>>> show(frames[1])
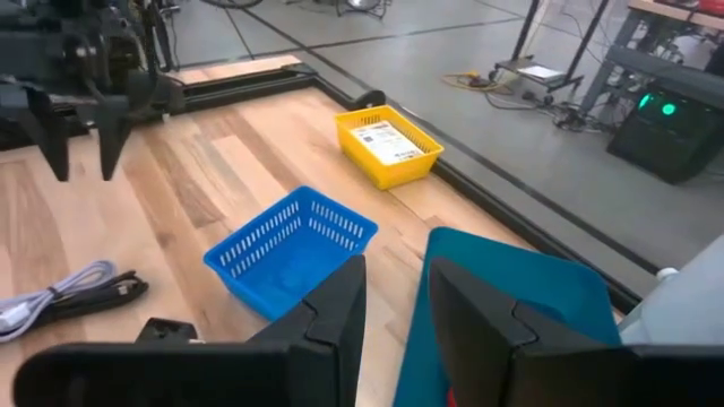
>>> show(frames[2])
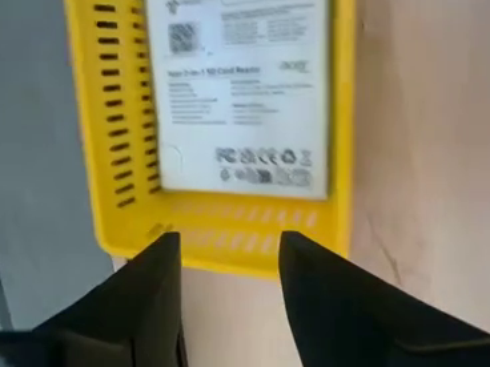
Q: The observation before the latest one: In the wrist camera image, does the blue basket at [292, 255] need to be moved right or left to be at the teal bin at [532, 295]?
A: Right.
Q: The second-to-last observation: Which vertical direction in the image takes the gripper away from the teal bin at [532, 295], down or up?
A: Up.
